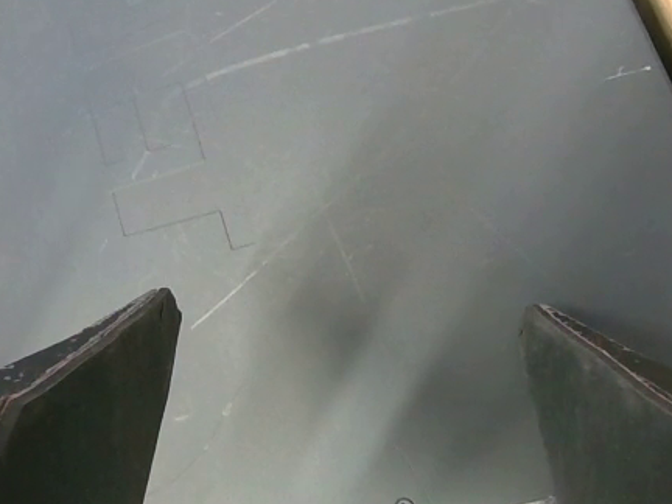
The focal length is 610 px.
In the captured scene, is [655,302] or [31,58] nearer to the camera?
[655,302]

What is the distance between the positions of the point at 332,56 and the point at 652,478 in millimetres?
136

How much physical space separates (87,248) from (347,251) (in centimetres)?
9.7

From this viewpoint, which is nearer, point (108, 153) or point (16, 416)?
point (16, 416)

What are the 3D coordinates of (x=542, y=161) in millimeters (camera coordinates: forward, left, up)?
(152, -52, 23)

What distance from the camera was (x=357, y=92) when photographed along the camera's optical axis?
17.3cm

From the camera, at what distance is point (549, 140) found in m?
0.151

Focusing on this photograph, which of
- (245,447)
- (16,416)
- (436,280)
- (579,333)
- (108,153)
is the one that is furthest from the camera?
(108,153)

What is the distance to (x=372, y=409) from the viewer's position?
0.167m

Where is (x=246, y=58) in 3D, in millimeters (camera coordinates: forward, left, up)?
(188, 28, 60)

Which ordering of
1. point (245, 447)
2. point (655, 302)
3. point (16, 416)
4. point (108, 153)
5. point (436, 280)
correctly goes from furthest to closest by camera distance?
point (108, 153) → point (245, 447) → point (436, 280) → point (655, 302) → point (16, 416)

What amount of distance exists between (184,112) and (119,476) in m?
0.119

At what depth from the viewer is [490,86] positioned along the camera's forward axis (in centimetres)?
15.8

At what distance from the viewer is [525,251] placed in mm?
153

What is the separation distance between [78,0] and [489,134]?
157 millimetres

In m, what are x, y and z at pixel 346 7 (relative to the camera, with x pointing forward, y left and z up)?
(0.175, -0.003, 0.071)

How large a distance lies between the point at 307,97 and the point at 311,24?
0.022m

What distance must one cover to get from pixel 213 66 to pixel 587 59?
11.1cm

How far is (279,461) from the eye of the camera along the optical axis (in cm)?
17.8

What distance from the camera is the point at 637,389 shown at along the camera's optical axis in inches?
3.49

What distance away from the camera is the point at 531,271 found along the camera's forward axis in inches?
5.98

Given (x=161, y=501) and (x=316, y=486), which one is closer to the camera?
(x=316, y=486)

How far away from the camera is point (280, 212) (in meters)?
0.181
